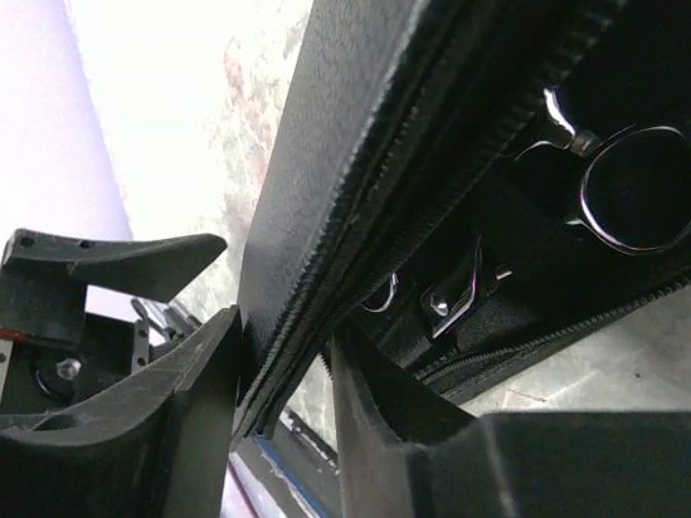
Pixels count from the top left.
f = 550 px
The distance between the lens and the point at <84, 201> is 73.7 centimetres.
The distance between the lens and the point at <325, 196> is 7.9 centimetres.
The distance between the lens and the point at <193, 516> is 8.1 centimetres.
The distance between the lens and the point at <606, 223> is 10.8 centimetres.
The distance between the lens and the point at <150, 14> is 35.6 centimetres.
